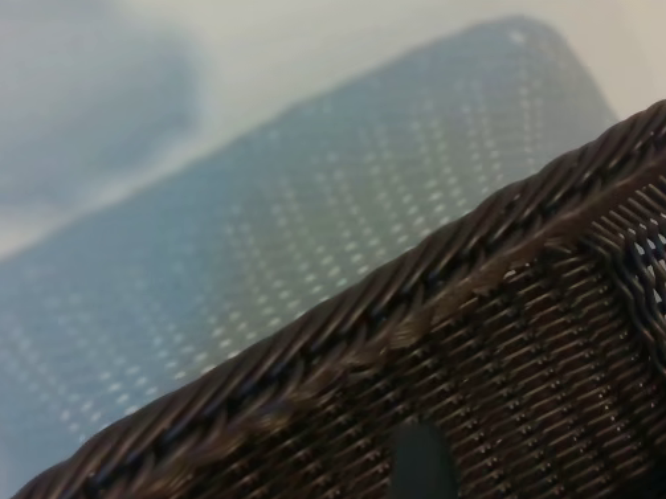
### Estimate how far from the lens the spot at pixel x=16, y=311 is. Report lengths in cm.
Around 27.0 cm.

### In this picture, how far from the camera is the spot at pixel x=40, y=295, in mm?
Around 274 mm.

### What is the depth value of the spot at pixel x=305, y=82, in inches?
Around 12.7 in.

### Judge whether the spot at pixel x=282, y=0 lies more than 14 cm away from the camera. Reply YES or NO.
YES.

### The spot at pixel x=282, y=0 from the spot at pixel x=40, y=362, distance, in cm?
Around 19.3 cm.

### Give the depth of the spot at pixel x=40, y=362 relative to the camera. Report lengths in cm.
Around 27.2 cm.

